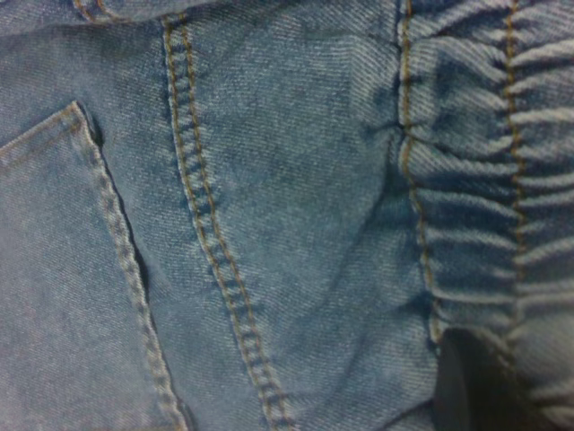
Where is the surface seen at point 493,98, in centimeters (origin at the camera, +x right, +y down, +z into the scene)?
(4.2, -2.5, 11.0)

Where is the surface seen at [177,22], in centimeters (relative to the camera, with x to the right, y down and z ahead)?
(-2.8, -5.3, 14.9)

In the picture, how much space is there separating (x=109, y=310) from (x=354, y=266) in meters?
0.09

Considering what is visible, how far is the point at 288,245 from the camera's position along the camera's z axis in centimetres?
13.9

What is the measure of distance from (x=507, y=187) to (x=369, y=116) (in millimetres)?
33

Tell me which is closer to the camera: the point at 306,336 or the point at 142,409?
the point at 306,336

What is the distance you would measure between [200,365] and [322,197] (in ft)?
0.23

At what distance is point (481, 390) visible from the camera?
0.10 metres

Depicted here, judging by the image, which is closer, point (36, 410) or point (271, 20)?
point (271, 20)

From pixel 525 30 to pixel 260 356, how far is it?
102 mm

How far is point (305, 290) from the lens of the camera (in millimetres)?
140

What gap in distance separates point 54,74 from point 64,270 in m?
0.07

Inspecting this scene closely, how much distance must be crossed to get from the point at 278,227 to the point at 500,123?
0.06m

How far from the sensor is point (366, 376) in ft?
0.46

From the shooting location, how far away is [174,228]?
6.15 inches

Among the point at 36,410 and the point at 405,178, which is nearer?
the point at 405,178

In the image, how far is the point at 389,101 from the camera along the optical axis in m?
0.12

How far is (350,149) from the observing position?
0.420 feet

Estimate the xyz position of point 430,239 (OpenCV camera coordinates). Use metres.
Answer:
(0.033, 0.004, 0.123)

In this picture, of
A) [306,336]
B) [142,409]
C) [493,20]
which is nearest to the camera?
[493,20]

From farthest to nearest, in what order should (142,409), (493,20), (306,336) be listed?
(142,409) > (306,336) > (493,20)

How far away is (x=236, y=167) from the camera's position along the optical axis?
0.14 meters

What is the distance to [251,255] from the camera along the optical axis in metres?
0.14
